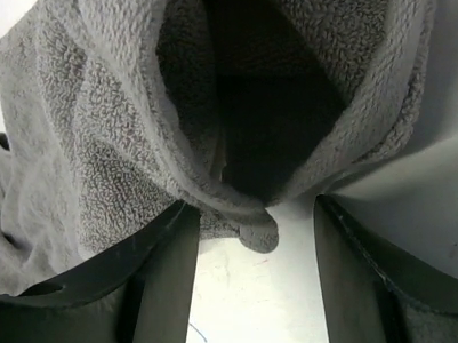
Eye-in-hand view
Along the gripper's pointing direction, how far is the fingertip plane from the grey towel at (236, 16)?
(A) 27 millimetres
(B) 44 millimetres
A
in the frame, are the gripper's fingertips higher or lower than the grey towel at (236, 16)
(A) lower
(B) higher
A
